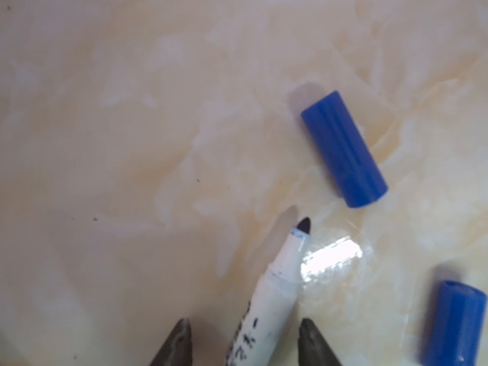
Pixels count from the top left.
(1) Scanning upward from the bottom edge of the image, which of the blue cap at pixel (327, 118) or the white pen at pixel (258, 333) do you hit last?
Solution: the blue cap
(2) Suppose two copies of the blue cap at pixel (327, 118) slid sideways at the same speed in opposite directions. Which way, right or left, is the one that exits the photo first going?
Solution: right
